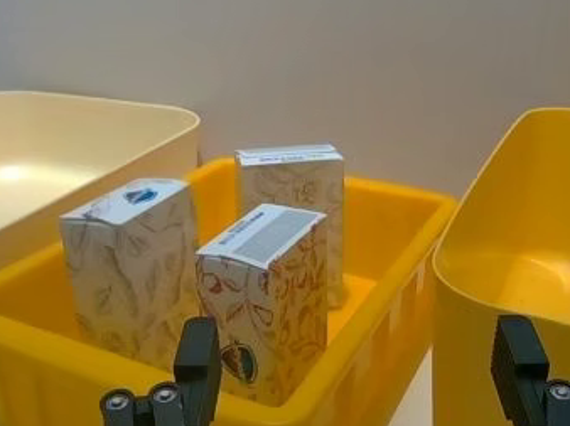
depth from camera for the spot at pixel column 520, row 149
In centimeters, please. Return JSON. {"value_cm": 42.4}
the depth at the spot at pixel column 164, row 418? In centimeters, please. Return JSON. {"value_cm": 14.5}
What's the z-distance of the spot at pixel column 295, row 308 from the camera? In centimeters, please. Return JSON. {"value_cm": 29.0}
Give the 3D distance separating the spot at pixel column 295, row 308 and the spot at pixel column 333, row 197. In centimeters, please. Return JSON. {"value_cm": 11.7}
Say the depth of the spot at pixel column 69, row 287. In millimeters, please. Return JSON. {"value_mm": 355}
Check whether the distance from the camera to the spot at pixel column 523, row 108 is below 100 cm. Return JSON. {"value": true}
